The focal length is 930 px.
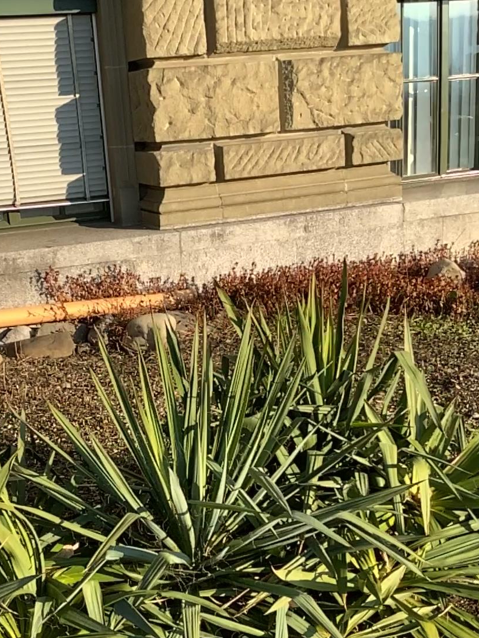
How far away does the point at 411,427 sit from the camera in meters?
2.63

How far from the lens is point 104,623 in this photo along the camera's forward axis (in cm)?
213

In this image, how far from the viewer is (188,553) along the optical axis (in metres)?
2.35

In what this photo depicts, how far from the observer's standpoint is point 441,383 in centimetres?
433

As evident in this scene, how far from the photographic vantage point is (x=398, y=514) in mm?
2452

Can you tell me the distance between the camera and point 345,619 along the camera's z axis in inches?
91.6

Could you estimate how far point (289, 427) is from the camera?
2.58 meters

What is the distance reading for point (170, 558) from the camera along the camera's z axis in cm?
222
